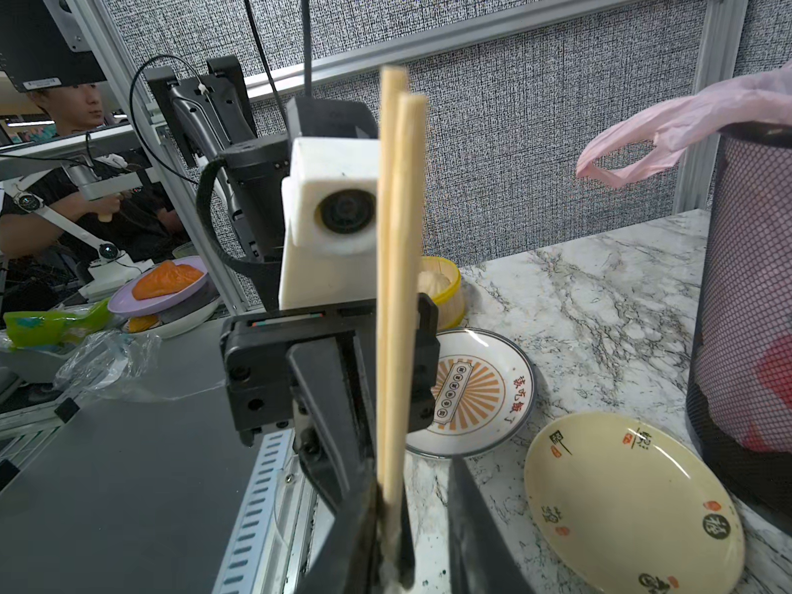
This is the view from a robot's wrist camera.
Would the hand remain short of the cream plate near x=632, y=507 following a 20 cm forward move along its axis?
No
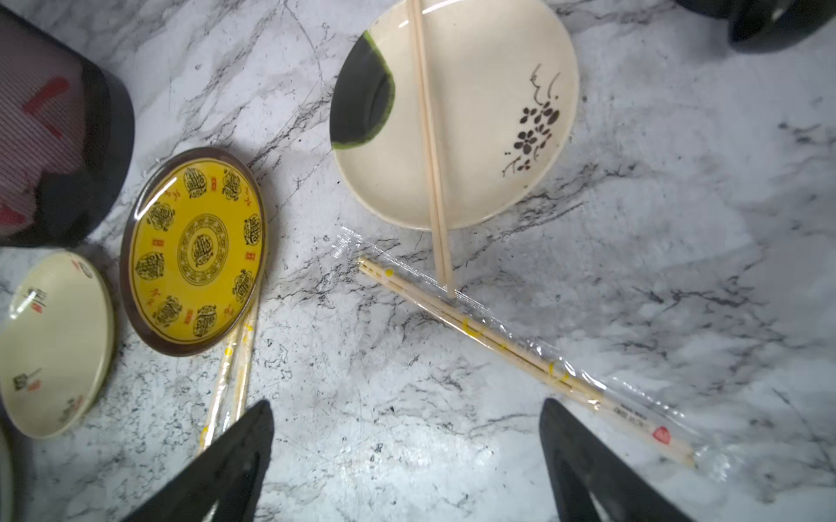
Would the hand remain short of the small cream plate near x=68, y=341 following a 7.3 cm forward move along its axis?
Yes
